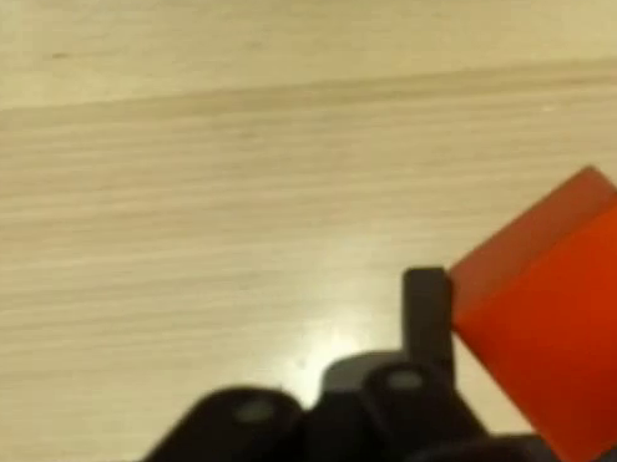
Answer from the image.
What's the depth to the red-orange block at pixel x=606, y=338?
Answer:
0.140 m
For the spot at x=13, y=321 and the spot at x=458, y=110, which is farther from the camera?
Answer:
The spot at x=13, y=321
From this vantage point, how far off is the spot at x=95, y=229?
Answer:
0.317 m
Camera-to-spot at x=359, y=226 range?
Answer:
0.298 m
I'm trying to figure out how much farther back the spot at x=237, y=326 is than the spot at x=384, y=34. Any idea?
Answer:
0.043 m
